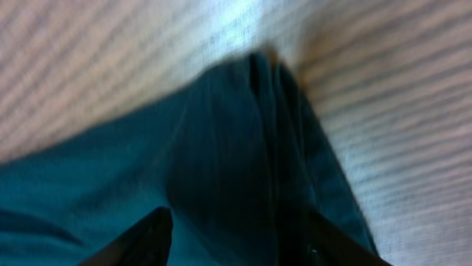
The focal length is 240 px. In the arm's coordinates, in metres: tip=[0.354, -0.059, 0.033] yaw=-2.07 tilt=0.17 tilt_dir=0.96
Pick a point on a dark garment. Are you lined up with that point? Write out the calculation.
Dark garment: at (218, 154)
Where the gripper would land: (245, 170)
Error right in the image ≈ -0.015 m
Error up in the image ≈ 0.008 m
Image right, in the arm's axes = (cos(yaw), sin(yaw)) = (cos(-2.07), sin(-2.07)) = (-0.479, -0.878)
Image up, in the arm's axes = (-sin(yaw), cos(yaw)) = (0.878, -0.479)
Move = error right × image right + error up × image up = -0.015 × (-0.479, -0.878) + 0.008 × (0.878, -0.479) = (0.014, 0.009) m
New position = tip + move = (0.354, -0.059) + (0.014, 0.009) = (0.368, -0.050) m
Distance to move = √(0.014² + 0.009²) = 0.017 m
Lined up (within 0.02 m)? 0.017 < 0.02, so yes
